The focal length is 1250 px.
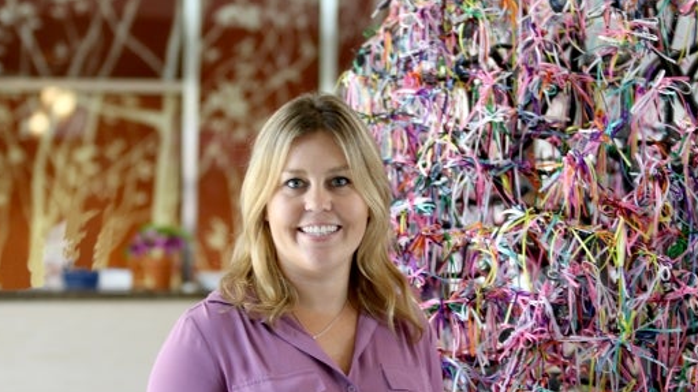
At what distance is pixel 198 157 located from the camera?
6762 millimetres

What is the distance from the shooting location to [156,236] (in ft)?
21.2

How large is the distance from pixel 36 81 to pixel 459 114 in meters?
4.72

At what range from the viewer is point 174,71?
6.74 metres

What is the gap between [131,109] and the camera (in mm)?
6710

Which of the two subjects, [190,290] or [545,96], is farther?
[190,290]

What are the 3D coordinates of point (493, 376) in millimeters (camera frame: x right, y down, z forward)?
(246, 306, 2114)

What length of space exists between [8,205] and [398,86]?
14.8 feet

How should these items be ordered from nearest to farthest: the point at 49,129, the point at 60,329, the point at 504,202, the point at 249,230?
the point at 249,230 < the point at 504,202 < the point at 60,329 < the point at 49,129

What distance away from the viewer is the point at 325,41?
6.92 meters

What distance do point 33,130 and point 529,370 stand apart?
4964 millimetres

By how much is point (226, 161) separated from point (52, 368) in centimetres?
179

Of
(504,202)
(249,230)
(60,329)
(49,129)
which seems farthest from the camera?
(49,129)

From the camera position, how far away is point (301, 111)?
5.90 ft

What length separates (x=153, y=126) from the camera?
673cm

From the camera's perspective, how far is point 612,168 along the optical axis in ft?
7.06

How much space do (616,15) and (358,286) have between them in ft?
2.08

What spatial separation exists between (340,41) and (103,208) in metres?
1.58

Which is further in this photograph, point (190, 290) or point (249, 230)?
point (190, 290)

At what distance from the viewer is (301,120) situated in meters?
1.79

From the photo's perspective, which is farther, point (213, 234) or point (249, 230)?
point (213, 234)

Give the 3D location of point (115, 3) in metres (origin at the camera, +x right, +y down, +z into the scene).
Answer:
(-1.24, -1.02, 6.65)

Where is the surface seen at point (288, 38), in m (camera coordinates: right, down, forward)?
(-0.33, -0.86, 6.88)
